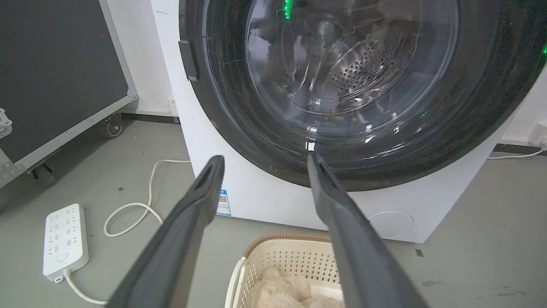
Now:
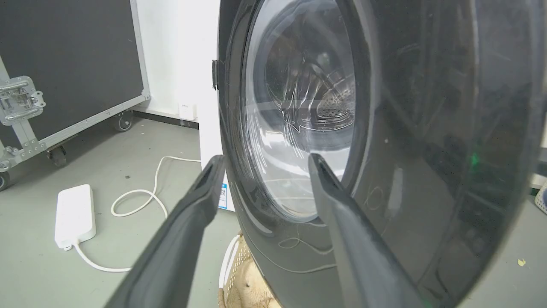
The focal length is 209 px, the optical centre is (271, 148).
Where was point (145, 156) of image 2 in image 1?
[138, 163]
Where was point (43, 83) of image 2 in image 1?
[7, 98]
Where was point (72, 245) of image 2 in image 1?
[63, 277]
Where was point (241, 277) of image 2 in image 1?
[252, 307]
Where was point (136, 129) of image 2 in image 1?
[128, 133]
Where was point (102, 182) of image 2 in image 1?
[93, 199]
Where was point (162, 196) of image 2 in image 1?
[158, 207]
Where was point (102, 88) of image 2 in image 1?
[79, 94]
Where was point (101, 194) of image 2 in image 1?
[93, 212]
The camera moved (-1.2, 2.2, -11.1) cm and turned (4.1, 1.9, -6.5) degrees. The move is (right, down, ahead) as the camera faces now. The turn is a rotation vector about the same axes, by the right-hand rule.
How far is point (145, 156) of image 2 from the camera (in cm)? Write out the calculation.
Same point in image 1: (138, 163)
Lens distortion: small
Corrected for the turn = (138, 163) rotated by (-4.1, -1.9, 6.5) degrees = (126, 163)
Shift in x = 126 - 145 = -19 px
Pixels from centre = 126 - 271 = -145 px
Depth = (focal length * move right - pixels from centre * move ahead) / shift = (209 * (-1.2) - (-145) * (-11.1)) / (-19) = (-250.8 - 1609.5) / (-19) = -1860.3 / (-19) = 97.9 cm
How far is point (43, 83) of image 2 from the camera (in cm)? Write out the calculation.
Same point in image 1: (7, 98)
Lens distortion: too large to triangulate
Estimated depth ≈ 66.0 cm
